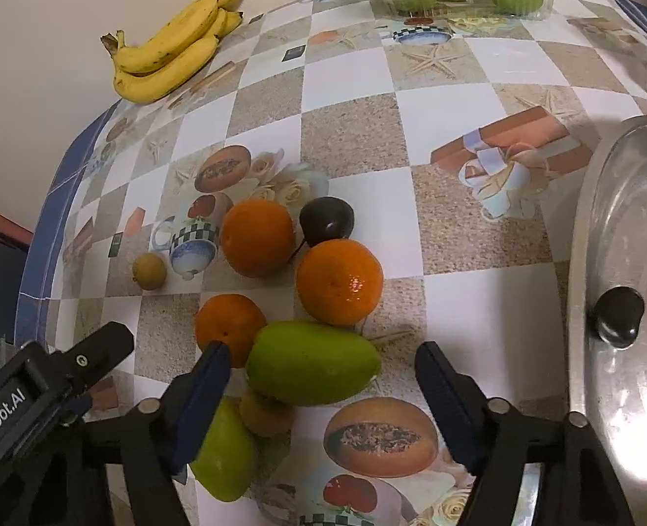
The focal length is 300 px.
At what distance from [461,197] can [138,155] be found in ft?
1.04

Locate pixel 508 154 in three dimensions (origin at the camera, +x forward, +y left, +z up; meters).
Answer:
(0.134, -0.101, 0.059)

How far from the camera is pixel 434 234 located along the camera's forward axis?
13.9 cm

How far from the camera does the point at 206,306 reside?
5.47 inches

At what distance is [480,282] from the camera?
12.4 cm

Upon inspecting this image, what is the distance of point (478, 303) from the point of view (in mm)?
122

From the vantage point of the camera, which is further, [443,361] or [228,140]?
[228,140]

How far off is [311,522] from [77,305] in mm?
306

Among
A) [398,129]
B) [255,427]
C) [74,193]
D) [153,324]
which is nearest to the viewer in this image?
[255,427]

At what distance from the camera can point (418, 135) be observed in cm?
15.7

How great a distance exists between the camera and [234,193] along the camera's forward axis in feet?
0.64

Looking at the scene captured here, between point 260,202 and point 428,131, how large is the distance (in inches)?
4.07

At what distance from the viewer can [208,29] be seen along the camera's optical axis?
0.891 ft

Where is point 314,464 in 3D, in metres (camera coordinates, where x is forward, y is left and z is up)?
(0.123, 0.004, -0.098)

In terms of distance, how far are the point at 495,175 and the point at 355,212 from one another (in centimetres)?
7.9

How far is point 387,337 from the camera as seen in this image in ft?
0.44

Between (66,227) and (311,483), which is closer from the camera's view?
(311,483)

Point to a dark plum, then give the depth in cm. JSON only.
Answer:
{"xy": [325, 219], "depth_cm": 14.2}

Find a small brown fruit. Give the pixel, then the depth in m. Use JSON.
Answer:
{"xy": [151, 271], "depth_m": 0.181}

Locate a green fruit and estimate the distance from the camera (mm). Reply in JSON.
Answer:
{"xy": [312, 363], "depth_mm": 109}
